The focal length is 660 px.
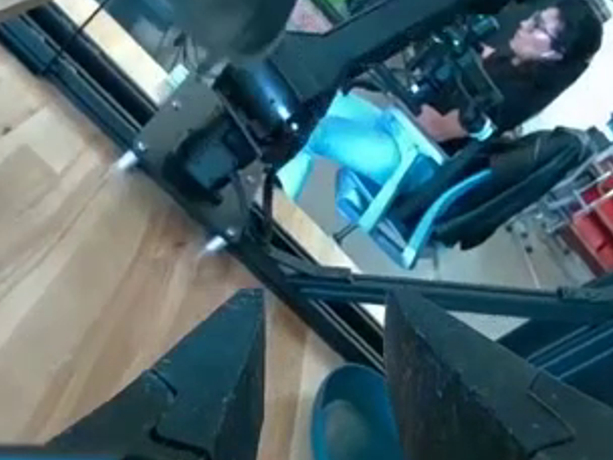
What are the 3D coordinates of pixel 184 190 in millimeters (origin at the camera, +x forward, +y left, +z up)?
(576, 109, 35)

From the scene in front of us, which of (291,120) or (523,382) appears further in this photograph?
(291,120)

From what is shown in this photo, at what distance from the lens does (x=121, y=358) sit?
0.424 meters

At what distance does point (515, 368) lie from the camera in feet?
0.257

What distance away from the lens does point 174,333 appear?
1.579ft

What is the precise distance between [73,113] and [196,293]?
18.5 centimetres

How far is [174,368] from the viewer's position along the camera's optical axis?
0.247 ft

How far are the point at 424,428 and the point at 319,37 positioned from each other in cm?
48.2

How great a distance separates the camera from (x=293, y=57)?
1.704 ft

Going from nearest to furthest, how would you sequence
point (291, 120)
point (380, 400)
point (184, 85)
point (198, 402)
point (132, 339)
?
point (198, 402)
point (132, 339)
point (291, 120)
point (380, 400)
point (184, 85)

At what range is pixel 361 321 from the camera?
2.250 feet

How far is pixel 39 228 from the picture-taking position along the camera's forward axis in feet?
1.418

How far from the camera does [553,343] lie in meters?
0.654

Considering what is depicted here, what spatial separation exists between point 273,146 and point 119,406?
48.3 cm

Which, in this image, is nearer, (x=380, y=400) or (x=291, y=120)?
(x=291, y=120)

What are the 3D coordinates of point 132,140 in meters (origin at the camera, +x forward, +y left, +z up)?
(0.563, 0.153, 0.079)

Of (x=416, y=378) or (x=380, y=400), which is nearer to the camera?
(x=416, y=378)

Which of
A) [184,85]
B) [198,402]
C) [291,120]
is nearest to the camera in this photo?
[198,402]

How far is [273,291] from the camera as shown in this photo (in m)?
0.626

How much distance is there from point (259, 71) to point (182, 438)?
0.480 meters

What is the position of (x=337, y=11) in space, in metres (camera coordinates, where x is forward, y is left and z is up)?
(1.630, -0.076, 0.551)

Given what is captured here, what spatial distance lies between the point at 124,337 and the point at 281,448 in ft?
0.502

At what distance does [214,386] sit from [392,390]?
3.9cm
